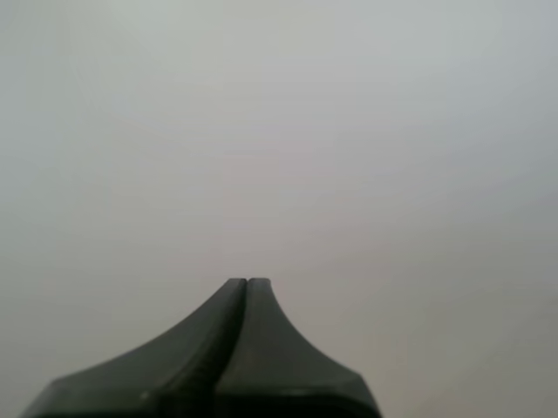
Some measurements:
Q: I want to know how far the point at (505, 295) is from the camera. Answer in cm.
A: About 43cm.
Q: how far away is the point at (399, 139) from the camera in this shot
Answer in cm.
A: Roughly 40cm from the viewpoint.
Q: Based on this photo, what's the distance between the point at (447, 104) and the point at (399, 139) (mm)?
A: It comes to 68mm.
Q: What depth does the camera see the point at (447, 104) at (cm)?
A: Depth: 39cm.
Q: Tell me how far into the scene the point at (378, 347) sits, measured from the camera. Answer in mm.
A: 450mm.
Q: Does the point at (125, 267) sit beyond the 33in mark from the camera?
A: No.
